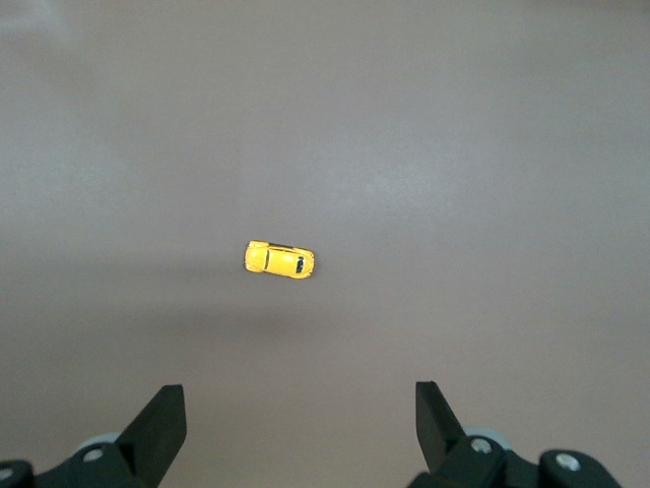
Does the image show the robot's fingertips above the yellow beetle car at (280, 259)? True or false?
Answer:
False.
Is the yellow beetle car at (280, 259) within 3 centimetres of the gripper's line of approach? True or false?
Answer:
false
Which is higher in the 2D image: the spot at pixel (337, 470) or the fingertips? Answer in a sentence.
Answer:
The fingertips are higher in the 2D image.
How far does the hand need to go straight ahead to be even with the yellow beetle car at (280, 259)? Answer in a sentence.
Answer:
The forward distance from the fingertips along the approach axis to the yellow beetle car at (280, 259) is 42.1 centimetres.
